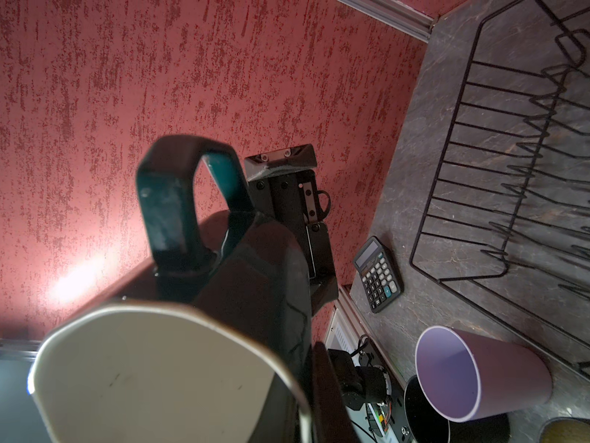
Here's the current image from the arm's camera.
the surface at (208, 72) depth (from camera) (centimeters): 59.1
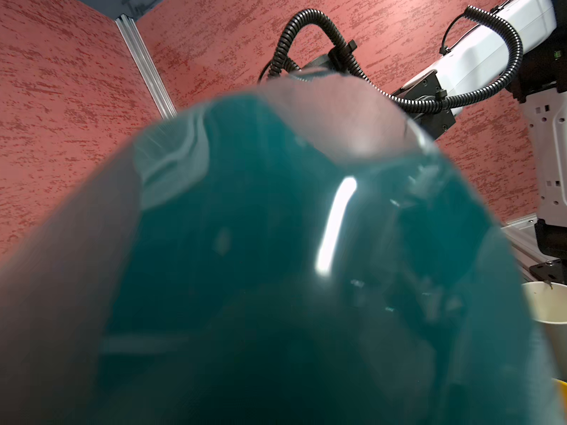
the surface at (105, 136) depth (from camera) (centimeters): 56.2
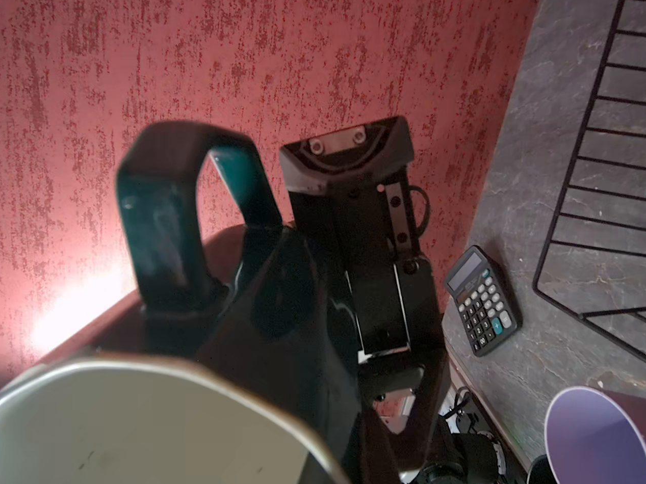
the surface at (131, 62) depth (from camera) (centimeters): 58.0
